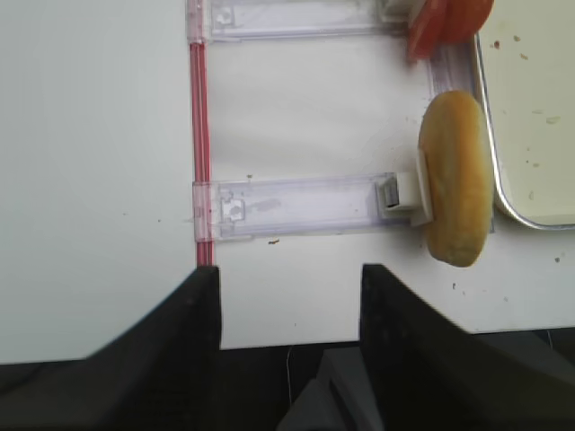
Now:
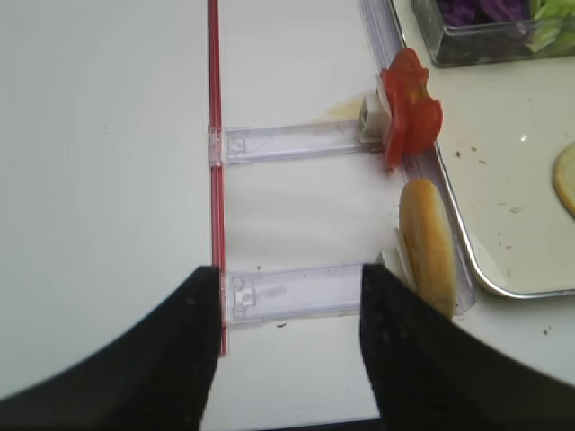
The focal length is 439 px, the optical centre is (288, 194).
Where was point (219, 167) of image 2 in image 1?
[201, 45]
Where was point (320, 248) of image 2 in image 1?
[321, 156]
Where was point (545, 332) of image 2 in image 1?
[557, 259]
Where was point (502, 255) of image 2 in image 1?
[527, 174]
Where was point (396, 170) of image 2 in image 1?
[421, 62]
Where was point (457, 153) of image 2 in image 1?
[496, 44]
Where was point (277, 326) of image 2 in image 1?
[268, 242]
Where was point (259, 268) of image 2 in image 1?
[249, 176]
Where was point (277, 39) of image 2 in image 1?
out of view
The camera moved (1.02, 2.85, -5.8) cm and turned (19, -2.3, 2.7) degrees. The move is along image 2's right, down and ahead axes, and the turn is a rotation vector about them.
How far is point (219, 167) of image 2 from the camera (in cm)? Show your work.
Same point in image 1: (201, 45)
Lens distortion: small
With the camera's turn undone = (201, 45) rotated by (-19, 2.3, -2.7) degrees = (220, 200)
Shift in y = 200 - 167 = 33 px
Pixels from centre = 200 - 194 = 6 px
Depth = (focal length * move down - pixels from centre * move ahead) / shift = (439 * 2.85 - 6 * (-5.8)) / 33 = (1251.15 - (-34.8)) / 33 = 1285.95 / 33 = 39.0 cm
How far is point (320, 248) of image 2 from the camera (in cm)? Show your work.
Same point in image 1: (321, 156)
Lens distortion: small
With the camera's turn undone = (321, 156) rotated by (-19, 2.3, -2.7) degrees = (342, 302)
Shift in y = 302 - 248 = 54 px
Pixels from centre = 302 - 194 = 108 px
Depth = (focal length * move down - pixels from centre * move ahead) / shift = (439 * 2.85 - 108 * (-5.8)) / 54 = (1251.15 - (-626.4)) / 54 = 1877.55 / 54 = 34.8 cm
